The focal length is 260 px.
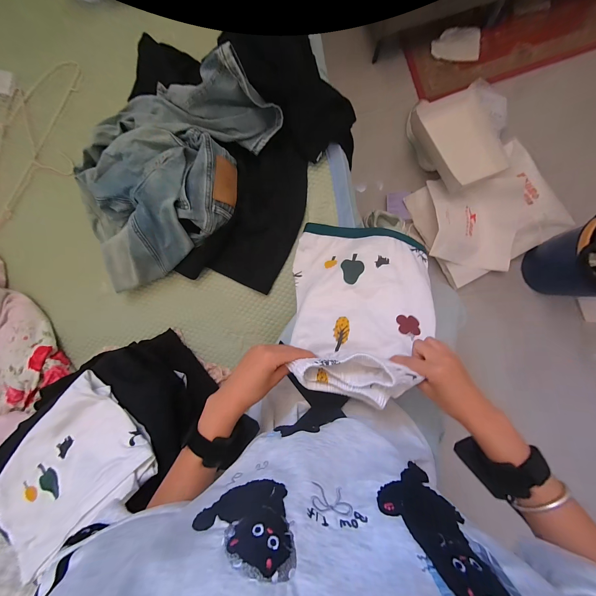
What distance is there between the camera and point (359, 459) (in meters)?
0.257

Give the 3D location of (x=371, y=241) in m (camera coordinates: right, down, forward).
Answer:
(0.135, -0.104, 0.473)

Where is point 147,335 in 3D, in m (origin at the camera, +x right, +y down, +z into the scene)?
(-0.339, 0.084, 0.579)

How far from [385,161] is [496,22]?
24.17 inches

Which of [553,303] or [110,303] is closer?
[110,303]

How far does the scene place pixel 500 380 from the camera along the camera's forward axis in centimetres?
123.1

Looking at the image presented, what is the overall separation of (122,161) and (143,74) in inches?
9.48

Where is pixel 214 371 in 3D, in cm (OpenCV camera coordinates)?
(-18.1, 15.9, 55.8)

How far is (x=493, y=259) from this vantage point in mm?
956

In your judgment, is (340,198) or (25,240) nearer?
(340,198)

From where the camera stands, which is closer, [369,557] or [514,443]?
[369,557]

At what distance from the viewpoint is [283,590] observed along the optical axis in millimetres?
153

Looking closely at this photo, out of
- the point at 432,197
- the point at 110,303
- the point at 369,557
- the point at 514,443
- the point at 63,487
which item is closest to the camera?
the point at 369,557

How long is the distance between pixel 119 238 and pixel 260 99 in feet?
1.227

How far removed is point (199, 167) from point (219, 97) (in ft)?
0.408

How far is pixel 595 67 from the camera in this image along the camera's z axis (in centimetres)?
112.0

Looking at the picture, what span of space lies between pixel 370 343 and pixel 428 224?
2.568 feet

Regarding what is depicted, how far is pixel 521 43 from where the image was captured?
1072mm

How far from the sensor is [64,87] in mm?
613

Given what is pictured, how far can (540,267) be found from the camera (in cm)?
93.1

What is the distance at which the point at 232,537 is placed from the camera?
174 millimetres

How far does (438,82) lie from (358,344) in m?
1.236

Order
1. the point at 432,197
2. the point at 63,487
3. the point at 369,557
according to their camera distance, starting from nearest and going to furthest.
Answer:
the point at 369,557 < the point at 63,487 < the point at 432,197
